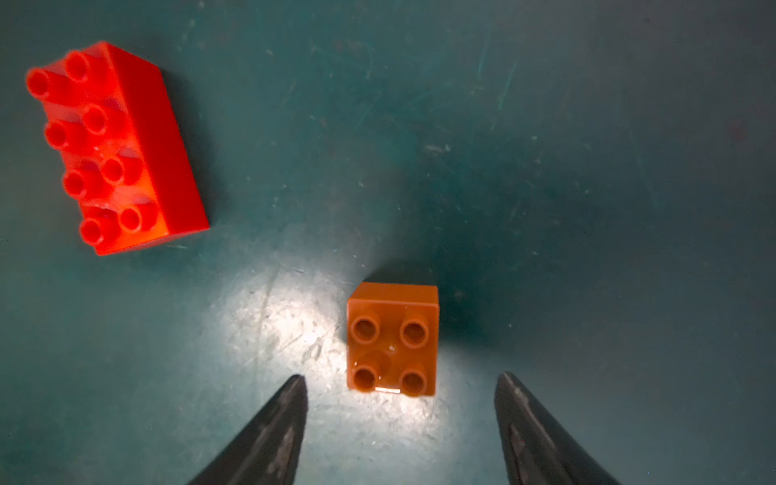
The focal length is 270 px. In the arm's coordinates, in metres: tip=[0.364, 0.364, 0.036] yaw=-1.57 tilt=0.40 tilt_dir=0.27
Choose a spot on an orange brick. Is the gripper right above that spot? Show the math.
Orange brick: at (393, 338)
Where the gripper would land: (391, 394)
Gap right in the picture ≈ 0.000 m
Gap up in the picture ≈ 0.019 m
Picture right, in the arm's axes = (cos(yaw), sin(yaw)) = (cos(-1.57), sin(-1.57)) = (0.001, -1.000)
Picture up, in the arm's axes = (-sin(yaw), cos(yaw)) = (1.000, 0.001)
Move = gap right × picture right + gap up × picture up = 0.000 × (0.001, -1.000) + 0.019 × (1.000, 0.001) = (0.019, 0.000) m
Goal = tip + move = (0.364, 0.364) + (0.019, 0.000) = (0.383, 0.364) m
Length of the move = √(0.019² + 0.000²) = 0.019 m
Lined up (within 0.02 m)? 0.019 < 0.02, so yes
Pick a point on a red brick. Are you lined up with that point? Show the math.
Red brick: at (114, 146)
Where the gripper would land: (391, 394)
Gap right in the picture ≈ -0.104 m
Gap up in the picture ≈ 0.081 m
Picture right, in the arm's axes = (cos(yaw), sin(yaw)) = (cos(-1.57), sin(-1.57)) = (0.001, -1.000)
Picture up, in the arm's axes = (-sin(yaw), cos(yaw)) = (1.000, 0.001)
Move = gap right × picture right + gap up × picture up = -0.104 × (0.001, -1.000) + 0.081 × (1.000, 0.001) = (0.081, 0.104) m
Goal = tip + move = (0.364, 0.364) + (0.081, 0.104) = (0.445, 0.468) m
Length of the move = √(0.081² + 0.104²) = 0.132 m
Lined up (within 0.02 m)? 0.132 ≥ 0.02, so no
